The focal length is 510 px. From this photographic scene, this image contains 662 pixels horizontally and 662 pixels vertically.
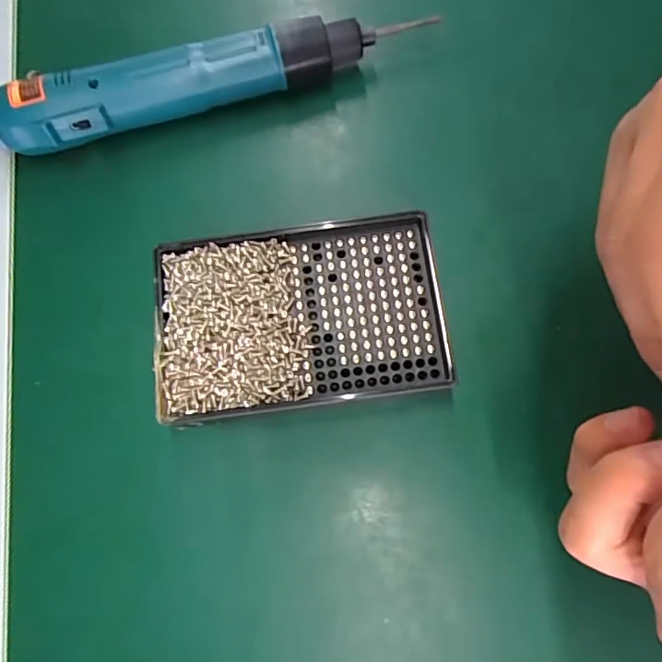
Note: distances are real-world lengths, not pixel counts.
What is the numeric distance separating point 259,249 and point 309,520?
0.441 ft

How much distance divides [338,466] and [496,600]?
0.092 m

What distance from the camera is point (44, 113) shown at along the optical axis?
0.860 feet

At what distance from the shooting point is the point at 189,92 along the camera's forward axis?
27.7cm

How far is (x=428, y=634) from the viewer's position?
0.234m

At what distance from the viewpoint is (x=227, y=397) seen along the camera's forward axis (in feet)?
0.788

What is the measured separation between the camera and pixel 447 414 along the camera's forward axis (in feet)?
0.851

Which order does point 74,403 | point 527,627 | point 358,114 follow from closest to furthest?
point 527,627
point 74,403
point 358,114

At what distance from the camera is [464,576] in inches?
9.37

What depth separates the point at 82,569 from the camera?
243 mm

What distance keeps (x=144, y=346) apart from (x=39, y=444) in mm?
69

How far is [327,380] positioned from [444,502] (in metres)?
0.081

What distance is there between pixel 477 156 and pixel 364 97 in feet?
0.243

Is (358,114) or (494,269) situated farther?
(358,114)

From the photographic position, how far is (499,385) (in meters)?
0.259

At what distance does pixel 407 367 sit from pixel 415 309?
0.029 m

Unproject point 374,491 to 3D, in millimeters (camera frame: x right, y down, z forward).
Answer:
(21, 78, 250)

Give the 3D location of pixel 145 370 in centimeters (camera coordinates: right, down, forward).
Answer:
(-9.9, 2.1, 27.5)

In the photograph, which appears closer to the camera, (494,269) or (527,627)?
(527,627)

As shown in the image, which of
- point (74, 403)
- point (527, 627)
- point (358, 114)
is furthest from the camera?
point (358, 114)

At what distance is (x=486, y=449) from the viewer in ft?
0.829

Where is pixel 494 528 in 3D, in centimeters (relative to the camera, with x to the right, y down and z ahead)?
(7.6, 9.2, 24.0)
